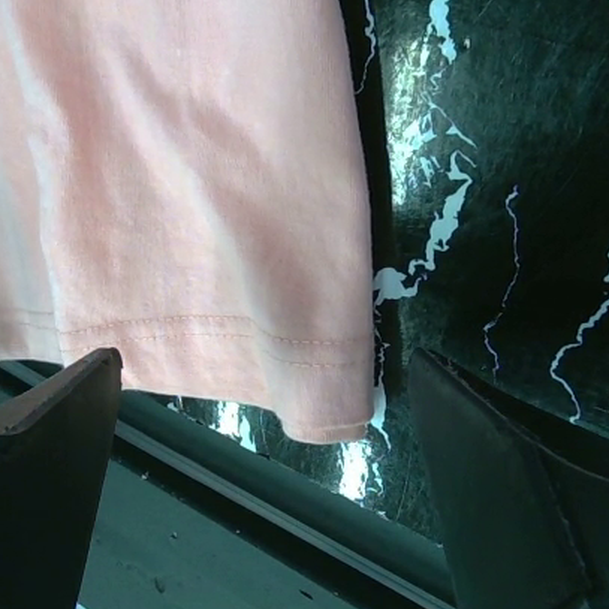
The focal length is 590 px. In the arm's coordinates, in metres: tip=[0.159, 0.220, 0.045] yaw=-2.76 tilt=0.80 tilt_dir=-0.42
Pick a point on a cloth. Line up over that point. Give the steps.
Cloth: pixel (129, 90)
Going straight down, the gripper lands at: (294, 344)
Gap right in the picture ≈ -0.065 m
Gap up in the picture ≈ 0.067 m
Picture right, in the arm's axes = (cos(yaw), sin(yaw)) = (cos(-2.76), sin(-2.76)) = (-0.928, -0.372)
Picture up, in the arm's axes = (-sin(yaw), cos(yaw)) = (0.372, -0.928)
Move = gap right × picture right + gap up × picture up = -0.065 × (-0.928, -0.372) + 0.067 × (0.372, -0.928) = (0.085, -0.038) m
Goal = tip + move = (0.159, 0.220) + (0.085, -0.038) = (0.244, 0.182) m
Distance to move = √(0.085² + (-0.038)²) = 0.093 m
Lined up before the move (within 0.02 m)? 0.093 ≥ 0.02, so no
